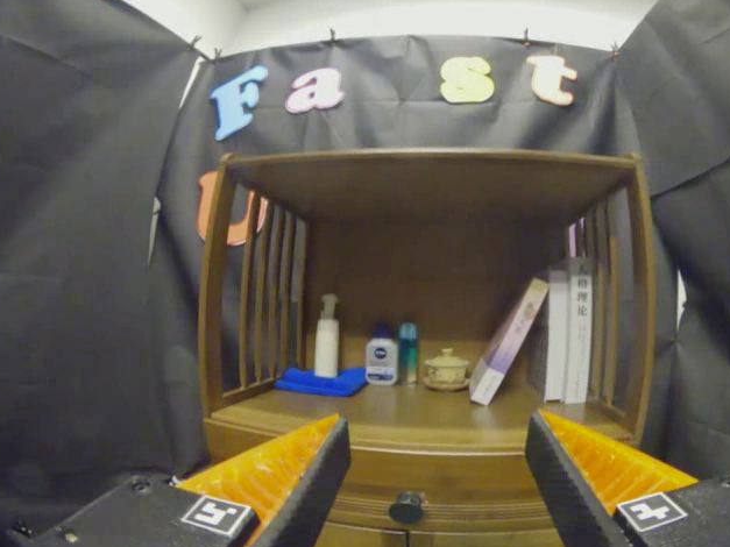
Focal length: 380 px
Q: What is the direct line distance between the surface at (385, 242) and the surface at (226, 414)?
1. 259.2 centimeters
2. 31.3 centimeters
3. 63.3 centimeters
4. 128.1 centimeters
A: 3
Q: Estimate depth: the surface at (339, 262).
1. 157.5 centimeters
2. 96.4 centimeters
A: 2
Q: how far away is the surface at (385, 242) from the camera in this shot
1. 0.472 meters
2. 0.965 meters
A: 2
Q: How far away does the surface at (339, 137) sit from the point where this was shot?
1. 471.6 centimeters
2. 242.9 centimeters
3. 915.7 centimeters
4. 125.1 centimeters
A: 4
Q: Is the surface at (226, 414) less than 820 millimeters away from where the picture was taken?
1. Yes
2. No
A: 1
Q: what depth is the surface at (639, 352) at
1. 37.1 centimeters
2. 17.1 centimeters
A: 1
